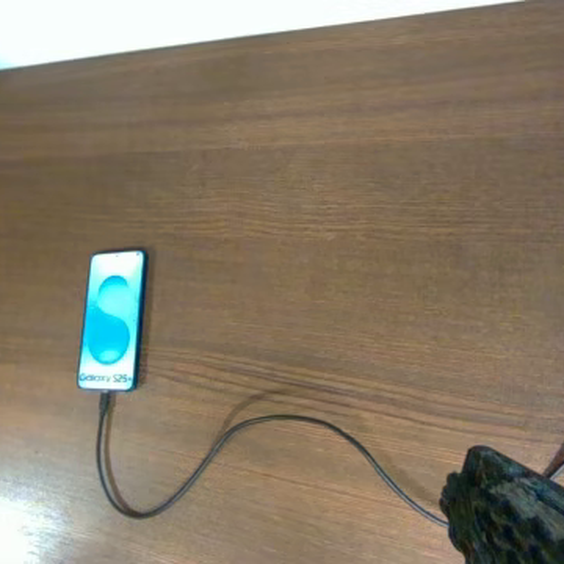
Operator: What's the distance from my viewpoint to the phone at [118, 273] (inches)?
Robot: I'd estimate 23.0 in.
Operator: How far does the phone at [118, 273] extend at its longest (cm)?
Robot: Looks like 15.6 cm.
